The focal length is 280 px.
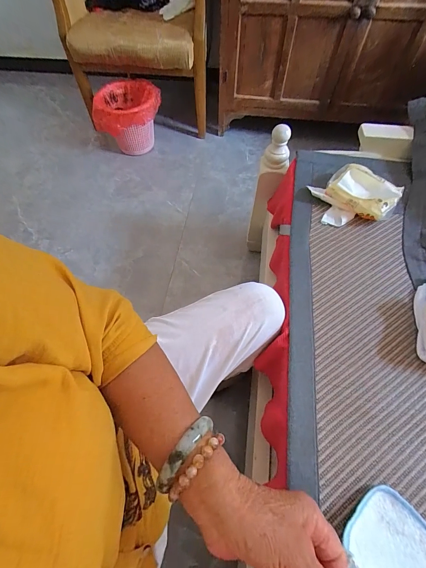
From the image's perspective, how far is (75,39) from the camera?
3.634 feet

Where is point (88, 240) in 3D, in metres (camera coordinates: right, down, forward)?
(-0.508, -0.177, 1.115)

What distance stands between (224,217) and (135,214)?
0.370 metres

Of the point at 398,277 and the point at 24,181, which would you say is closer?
the point at 398,277

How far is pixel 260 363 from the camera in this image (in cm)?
49.8

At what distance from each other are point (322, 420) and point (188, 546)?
54.5 centimetres

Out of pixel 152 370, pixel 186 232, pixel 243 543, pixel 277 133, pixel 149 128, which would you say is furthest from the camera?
pixel 149 128

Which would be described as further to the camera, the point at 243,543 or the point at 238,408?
the point at 238,408

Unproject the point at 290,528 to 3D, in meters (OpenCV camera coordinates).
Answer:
(0.057, 0.181, 0.218)

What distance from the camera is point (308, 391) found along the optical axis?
42.5cm

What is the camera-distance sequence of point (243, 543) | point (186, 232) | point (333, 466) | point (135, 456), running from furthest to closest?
point (186, 232) → point (333, 466) → point (135, 456) → point (243, 543)

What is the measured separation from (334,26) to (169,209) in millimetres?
965

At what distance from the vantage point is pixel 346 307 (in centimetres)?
49.1

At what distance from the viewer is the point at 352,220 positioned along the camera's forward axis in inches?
22.67

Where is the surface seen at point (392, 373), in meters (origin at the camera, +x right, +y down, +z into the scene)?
(0.270, 0.134, 0.442)

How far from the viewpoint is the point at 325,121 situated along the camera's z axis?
1334mm

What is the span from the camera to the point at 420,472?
384mm

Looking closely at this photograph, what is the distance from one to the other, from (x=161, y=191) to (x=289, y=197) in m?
0.744

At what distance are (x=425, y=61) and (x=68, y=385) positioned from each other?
166.6 cm

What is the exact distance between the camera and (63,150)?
4.608 feet

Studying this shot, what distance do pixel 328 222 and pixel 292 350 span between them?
0.929 feet

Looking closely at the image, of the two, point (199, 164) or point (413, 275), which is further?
point (199, 164)

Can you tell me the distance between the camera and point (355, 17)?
1.023m
